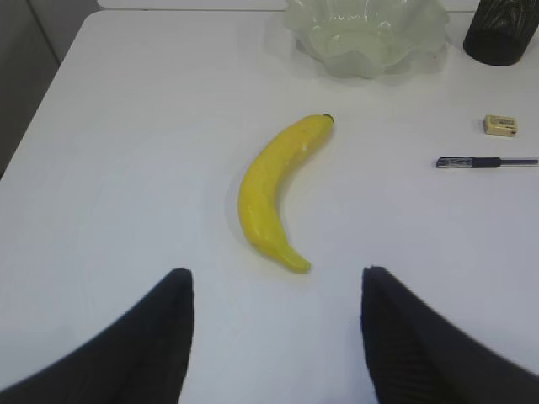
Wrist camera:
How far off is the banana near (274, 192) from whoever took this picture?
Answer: roughly 40.0 cm
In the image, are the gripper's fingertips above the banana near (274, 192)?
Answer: no
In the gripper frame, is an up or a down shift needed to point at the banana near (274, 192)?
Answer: down
